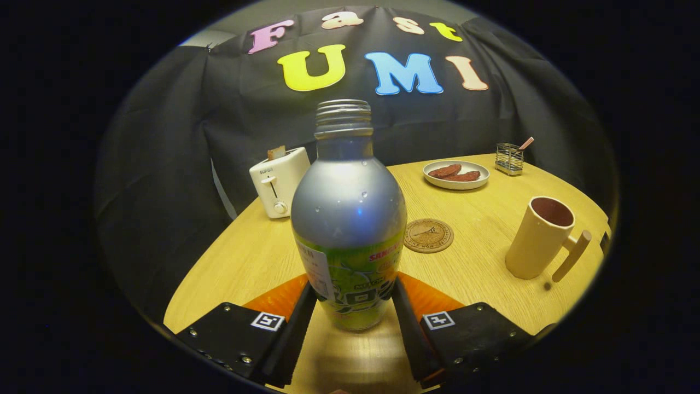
Which object, pixel column 446, row 145 or the white toaster near column 279, row 181, has more distance to the camera?
Answer: pixel column 446, row 145
Is it the case that the wooden table near column 257, row 256 lies farther from the camera than pixel column 442, row 101? True or false?
Answer: false
I need to know which is nearer the camera, the round cork coaster near column 428, row 235 or pixel column 437, row 83.
Answer: the round cork coaster near column 428, row 235
For my depth test, please say which of pixel column 450, row 308 and pixel column 299, row 90 is the farther object.
Answer: pixel column 299, row 90
please estimate depth for pixel column 239, row 90
Answer: ~522 millimetres
Pixel column 393, row 132 is how far from the camera?
Answer: ~702 millimetres
